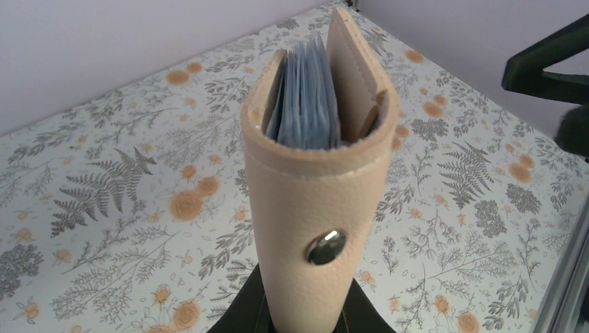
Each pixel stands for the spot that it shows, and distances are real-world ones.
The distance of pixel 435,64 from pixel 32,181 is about 795 millimetres.
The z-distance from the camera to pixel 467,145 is 573 millimetres.
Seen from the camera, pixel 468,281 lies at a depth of 424 millimetres.
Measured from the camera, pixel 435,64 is 704 millimetres away.
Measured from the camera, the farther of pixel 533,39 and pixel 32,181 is pixel 533,39.
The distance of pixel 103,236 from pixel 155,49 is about 332 millimetres.
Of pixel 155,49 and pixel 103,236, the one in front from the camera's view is pixel 103,236.
